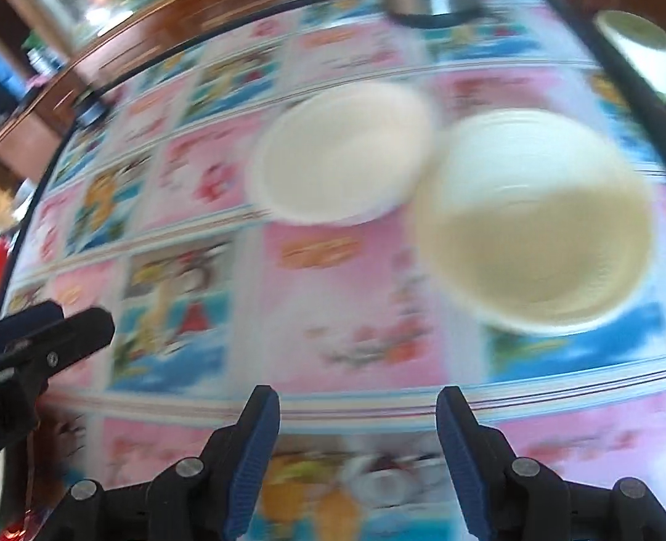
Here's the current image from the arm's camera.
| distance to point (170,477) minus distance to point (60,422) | -0.197 m |
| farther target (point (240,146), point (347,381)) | point (240,146) |
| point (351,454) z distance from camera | 0.192 m |
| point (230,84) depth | 0.405 m |
